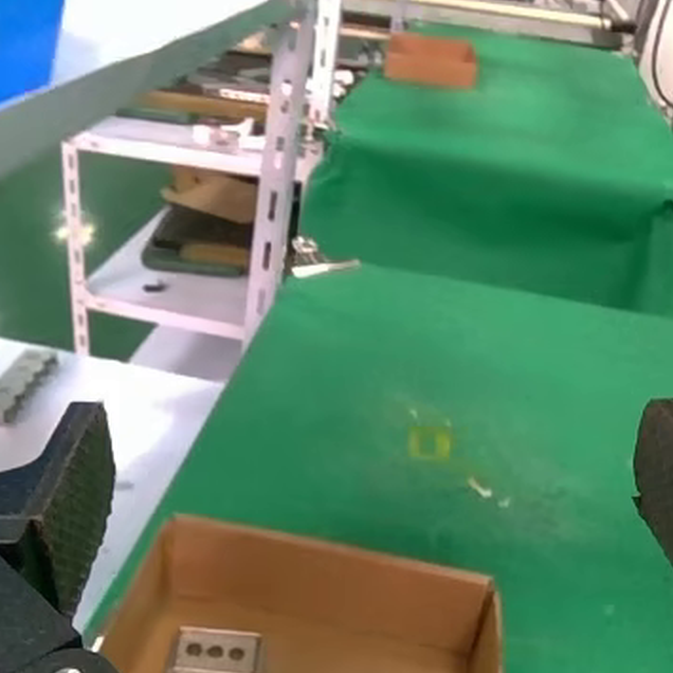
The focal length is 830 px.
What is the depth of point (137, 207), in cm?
259.3
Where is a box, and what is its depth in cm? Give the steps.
Position in the image: (427, 59)
Edge pixels: (387, 55), (477, 66)
Span in the image = √((477 − 387)² + (66 − 55)²) = 91 px
True span ≈ 17.5 cm
Distance = focal length × true span ÷ span in the image = 830 × 17.5 ÷ 91 = 159.6 cm
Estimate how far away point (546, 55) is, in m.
1.91
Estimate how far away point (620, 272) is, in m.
1.30
